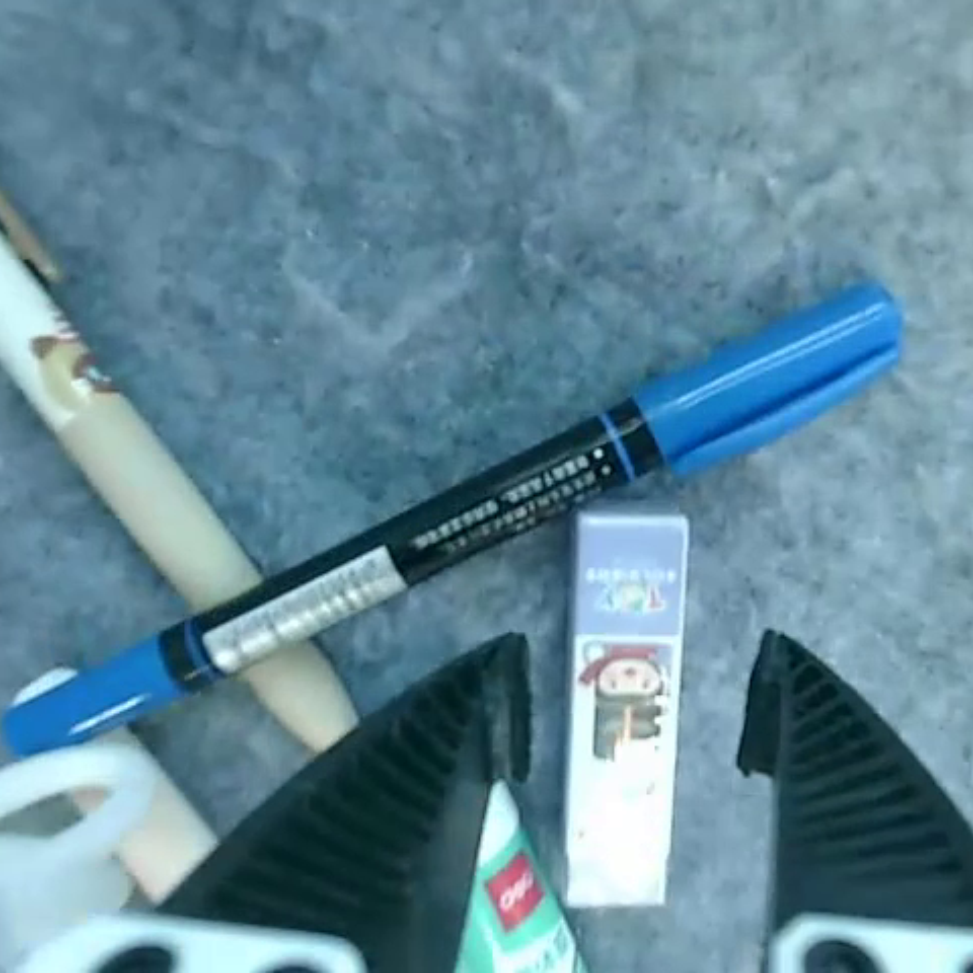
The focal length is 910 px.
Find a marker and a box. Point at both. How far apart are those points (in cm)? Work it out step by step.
Marker: pixel (515, 509), depth ≈ 13.3 cm
Box: pixel (625, 761), depth ≈ 13.7 cm
Gap in the image plane ≈ 4.1 cm
Depth gap = 13.7 - 13.3 = 0.4 cm
Straight-line distance = √(gap in the image plane² + depth gap²) = √(4.1² + 0.4²) = 4.1 cm
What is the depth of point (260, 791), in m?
0.15
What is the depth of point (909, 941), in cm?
7.4
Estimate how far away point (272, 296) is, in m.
0.14
